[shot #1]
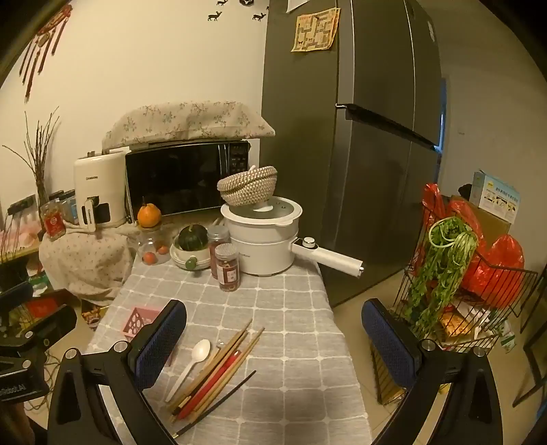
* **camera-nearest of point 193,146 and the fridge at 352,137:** The fridge at 352,137
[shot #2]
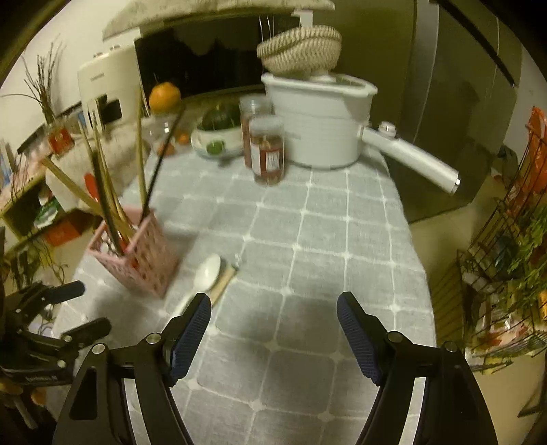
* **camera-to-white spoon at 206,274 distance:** 25 centimeters
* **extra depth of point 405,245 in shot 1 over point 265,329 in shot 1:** 58 centimeters
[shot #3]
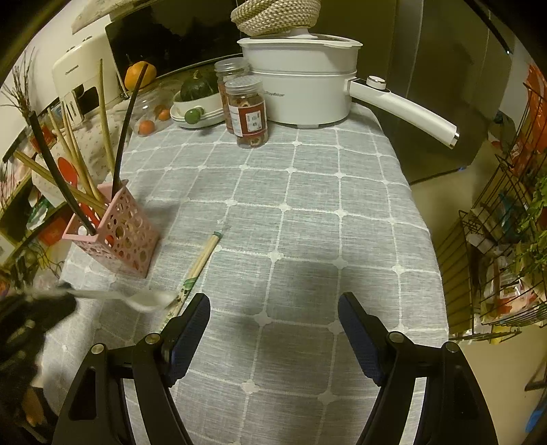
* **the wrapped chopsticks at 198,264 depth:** 22 centimeters
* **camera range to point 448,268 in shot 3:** 39 centimeters
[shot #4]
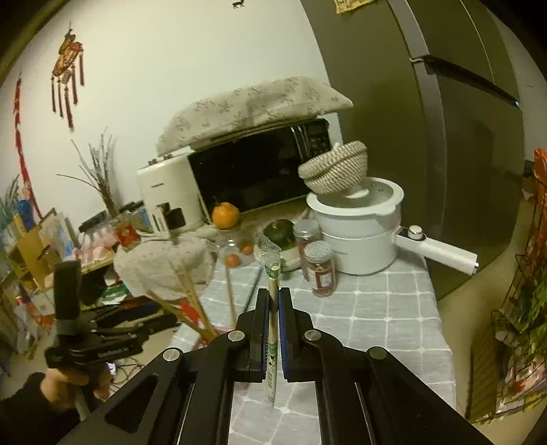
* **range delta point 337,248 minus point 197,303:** 14 centimeters
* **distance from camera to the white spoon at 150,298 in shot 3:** 21 centimeters
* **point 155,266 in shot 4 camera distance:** 71 centimeters
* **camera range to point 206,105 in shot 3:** 33 centimeters
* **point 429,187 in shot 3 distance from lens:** 69 centimeters
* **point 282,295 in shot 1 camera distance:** 54 centimeters
